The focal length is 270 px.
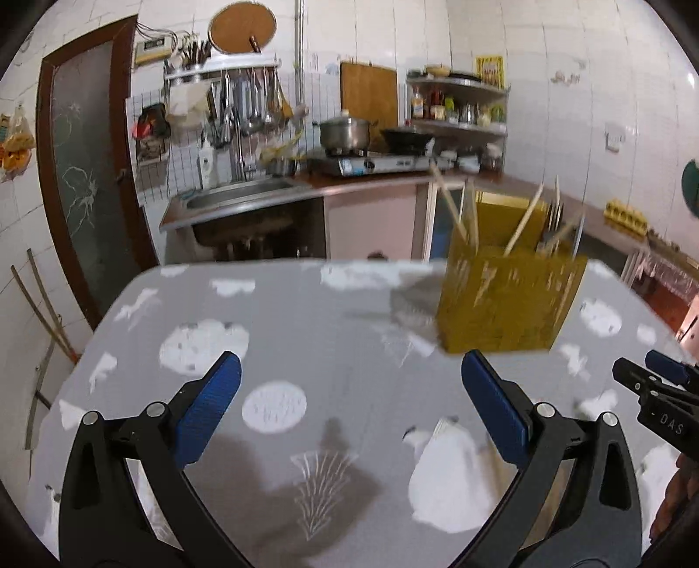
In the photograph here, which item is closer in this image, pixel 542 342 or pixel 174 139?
pixel 542 342

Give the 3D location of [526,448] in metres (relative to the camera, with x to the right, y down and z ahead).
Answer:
(0.051, 0.049, 0.053)

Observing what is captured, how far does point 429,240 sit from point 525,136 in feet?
3.680

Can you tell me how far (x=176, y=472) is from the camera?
1.62 inches

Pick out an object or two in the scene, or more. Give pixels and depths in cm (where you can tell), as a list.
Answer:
- dark door [88, 166]
- sink [236, 197]
- grey patterned table [306, 332]: 31.6 cm
- yellow perforated utensil holder [507, 302]: 24.3 cm
- pot [345, 131]: 112.2 cm

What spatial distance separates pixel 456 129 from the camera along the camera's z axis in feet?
5.791

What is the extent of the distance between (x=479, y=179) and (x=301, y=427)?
60.61 inches

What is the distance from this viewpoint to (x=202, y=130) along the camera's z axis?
108.0cm

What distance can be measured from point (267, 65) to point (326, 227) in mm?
953

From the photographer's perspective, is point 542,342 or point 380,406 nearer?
point 380,406

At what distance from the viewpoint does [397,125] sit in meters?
1.641

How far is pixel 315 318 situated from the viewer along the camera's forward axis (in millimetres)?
338

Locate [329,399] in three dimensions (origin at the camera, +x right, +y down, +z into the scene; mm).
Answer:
(-19, 115, 238)

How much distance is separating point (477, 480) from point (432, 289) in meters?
0.278

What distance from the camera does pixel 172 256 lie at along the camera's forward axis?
1283 millimetres

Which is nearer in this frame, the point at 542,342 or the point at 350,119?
the point at 542,342

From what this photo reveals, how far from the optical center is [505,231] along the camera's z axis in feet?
0.919

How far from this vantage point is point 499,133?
150.4 cm
